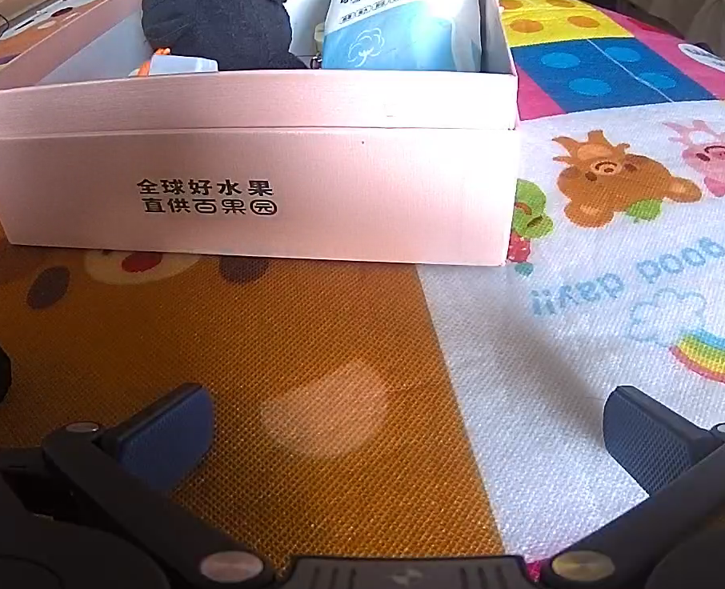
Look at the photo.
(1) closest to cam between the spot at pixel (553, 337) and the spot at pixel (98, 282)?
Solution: The spot at pixel (553, 337)
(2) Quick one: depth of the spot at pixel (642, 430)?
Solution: 110 mm
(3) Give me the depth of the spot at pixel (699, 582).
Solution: 47 mm
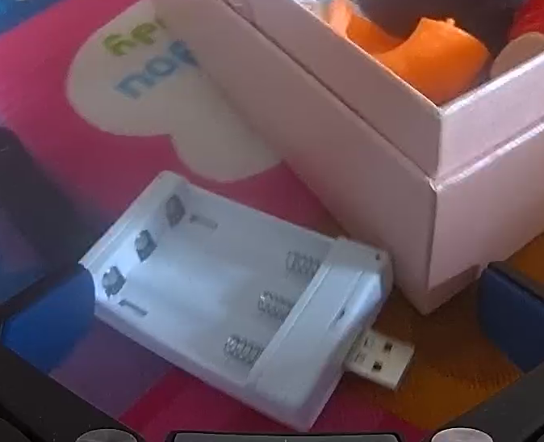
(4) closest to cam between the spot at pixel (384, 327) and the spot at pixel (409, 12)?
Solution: The spot at pixel (384, 327)
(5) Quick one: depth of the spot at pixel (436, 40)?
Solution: 170 mm
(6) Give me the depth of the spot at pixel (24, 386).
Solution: 76 mm
